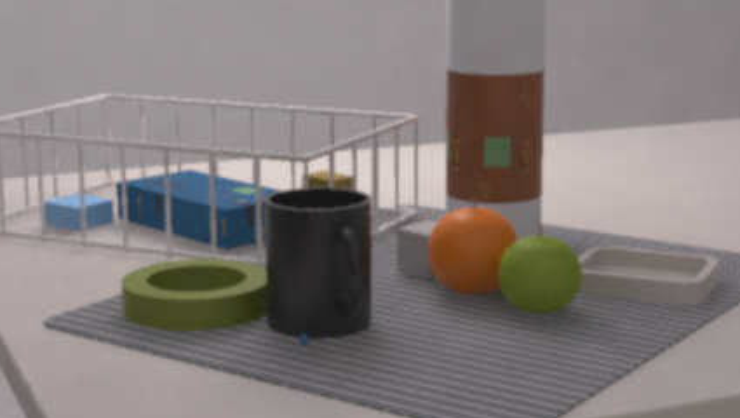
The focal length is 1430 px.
depth of pixel 7,235
Answer: 1324mm.
Work out which of the box at 195,208 and the mug at 319,262 is closer to the camera.
Answer: The mug.
How far would I have to move to get from the block at 70,211 to the box at 195,208 in a straight line?
Answer: 134mm.
What's the camera's distance to the block at 70,211?
Answer: 1353mm.
Estimate depth: pixel 215,316.
Answer: 1049mm.
For pixel 507,171 and pixel 270,202, how much farther from the camera is the first?
Answer: 235mm.
How far off is the mug at 319,262 from pixel 545,248?
Answer: 173mm.
